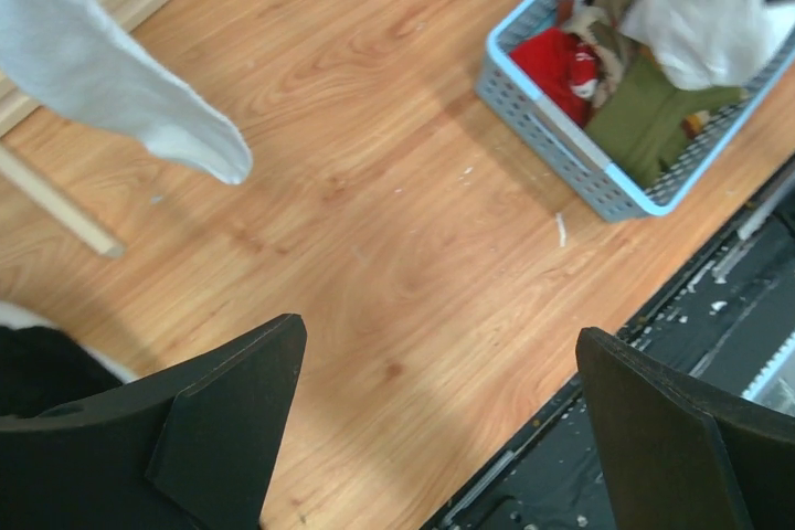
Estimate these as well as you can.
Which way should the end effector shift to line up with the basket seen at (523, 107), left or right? right
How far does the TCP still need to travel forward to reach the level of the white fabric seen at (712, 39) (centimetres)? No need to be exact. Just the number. 24
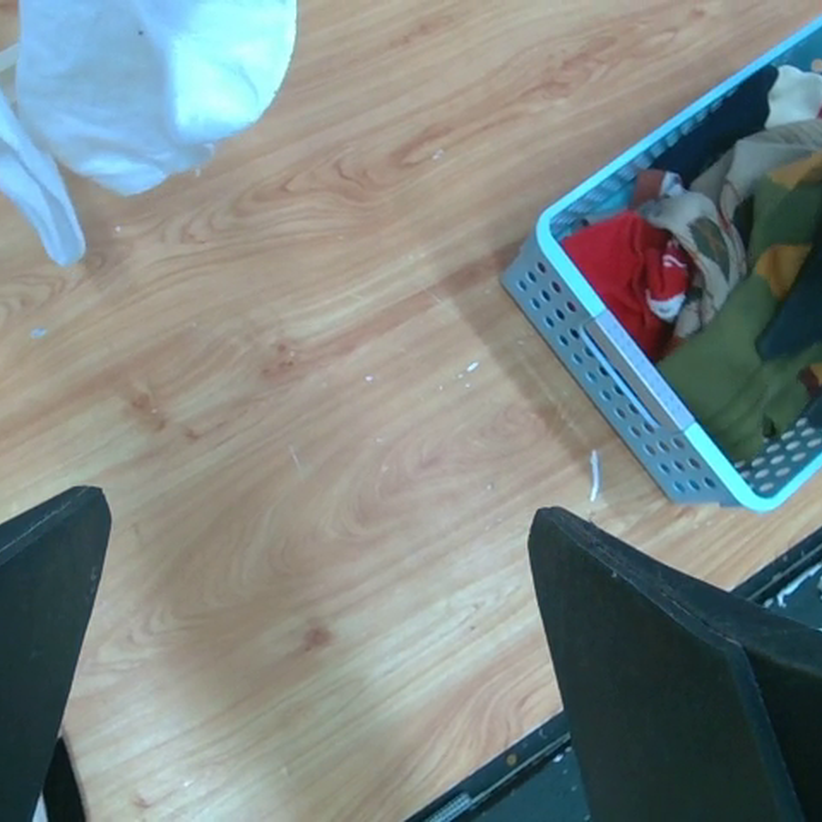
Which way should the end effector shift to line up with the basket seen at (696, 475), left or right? right
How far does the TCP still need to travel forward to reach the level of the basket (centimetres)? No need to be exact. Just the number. 18
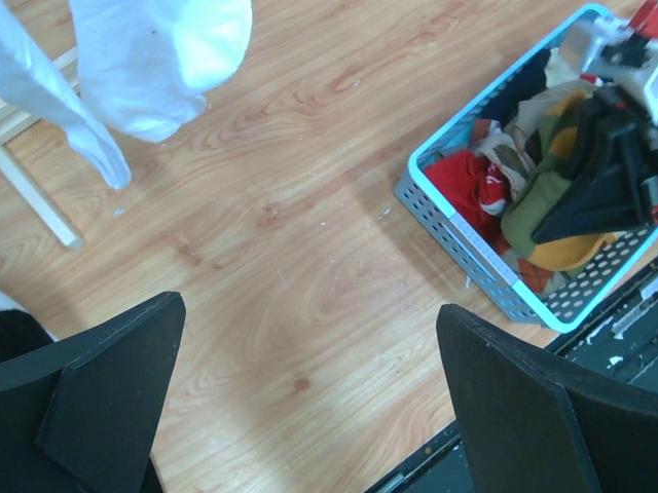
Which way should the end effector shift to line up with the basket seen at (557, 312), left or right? right
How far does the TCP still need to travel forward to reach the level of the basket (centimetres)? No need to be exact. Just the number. 15
